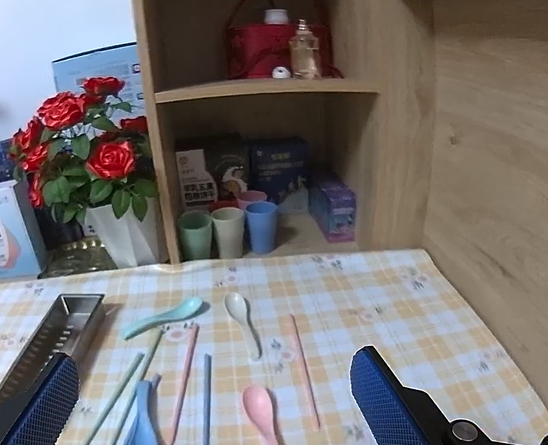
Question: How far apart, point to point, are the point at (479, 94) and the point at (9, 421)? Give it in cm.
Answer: Best guess: 68.1 centimeters.

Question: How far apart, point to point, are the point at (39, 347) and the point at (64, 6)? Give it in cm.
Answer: Best guess: 87.1 centimeters.

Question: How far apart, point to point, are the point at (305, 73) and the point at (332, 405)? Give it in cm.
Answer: Best guess: 59.2 centimeters.

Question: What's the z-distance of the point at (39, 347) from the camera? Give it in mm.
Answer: It's 480 millimeters away.

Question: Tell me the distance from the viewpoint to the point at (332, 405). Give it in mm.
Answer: Approximately 429 millimeters.

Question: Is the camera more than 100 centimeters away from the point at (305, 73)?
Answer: no

